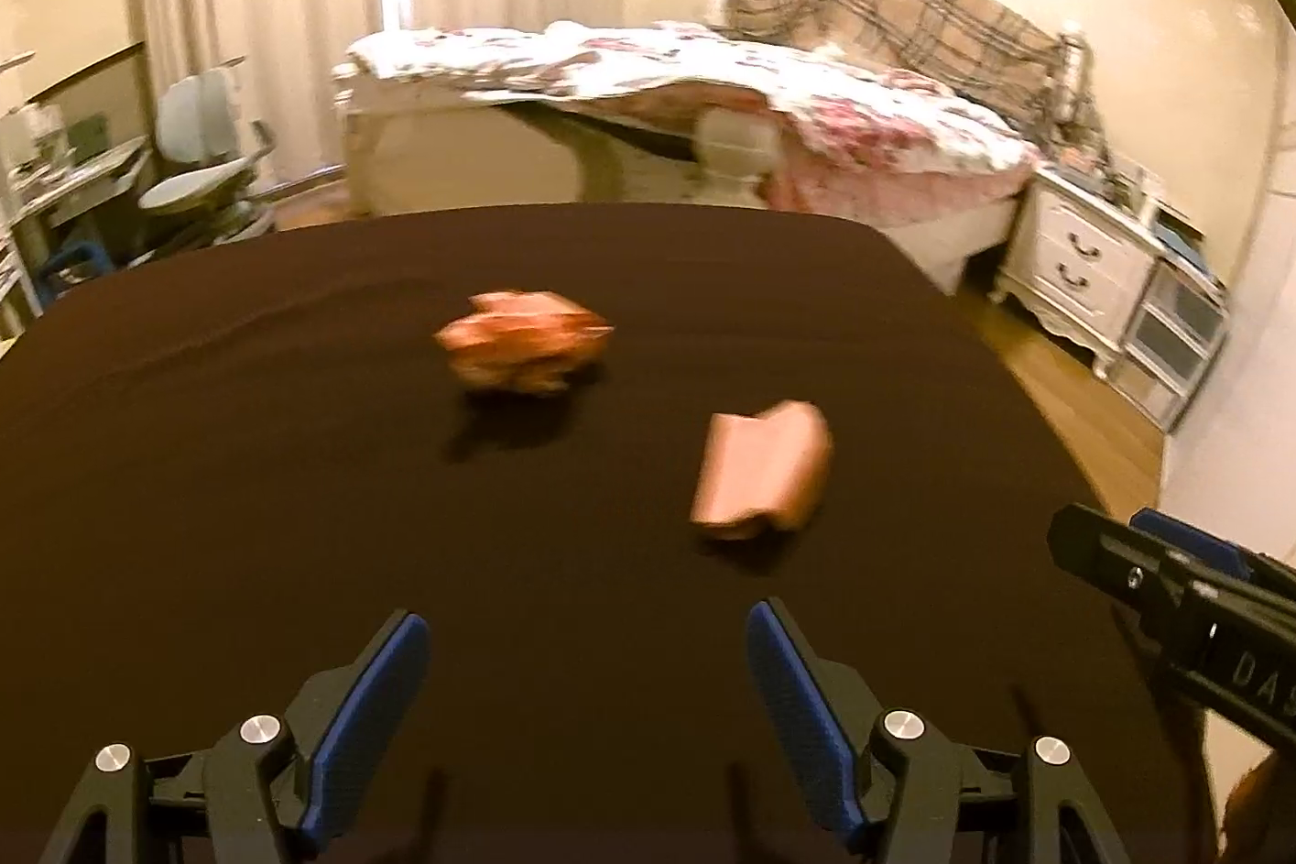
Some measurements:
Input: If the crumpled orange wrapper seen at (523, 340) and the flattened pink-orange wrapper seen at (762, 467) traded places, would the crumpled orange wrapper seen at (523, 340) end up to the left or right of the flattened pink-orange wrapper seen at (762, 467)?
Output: Right
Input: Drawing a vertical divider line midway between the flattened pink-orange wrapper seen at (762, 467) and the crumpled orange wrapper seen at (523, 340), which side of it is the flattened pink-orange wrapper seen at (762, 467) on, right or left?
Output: Right
